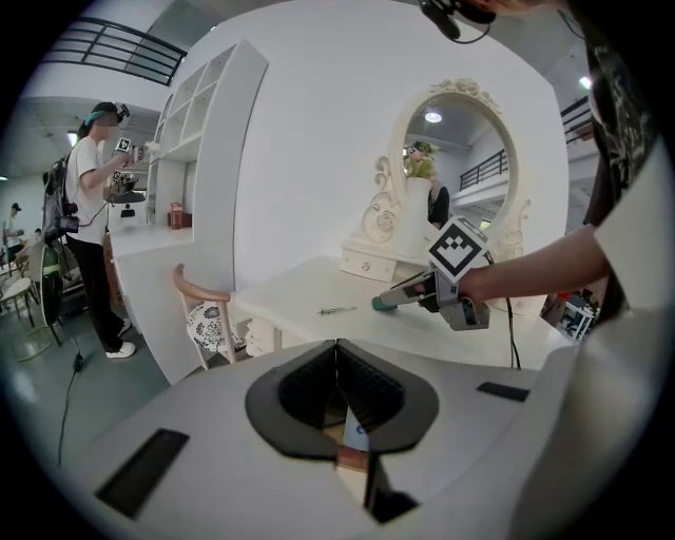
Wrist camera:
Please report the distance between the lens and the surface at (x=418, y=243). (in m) 0.456m.
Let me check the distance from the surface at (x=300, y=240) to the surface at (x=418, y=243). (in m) 0.482m.
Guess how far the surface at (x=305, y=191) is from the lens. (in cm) 63.8cm.
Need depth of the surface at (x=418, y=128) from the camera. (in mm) 443mm.
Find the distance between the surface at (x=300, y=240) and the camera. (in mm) 698mm.
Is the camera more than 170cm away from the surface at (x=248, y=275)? No.
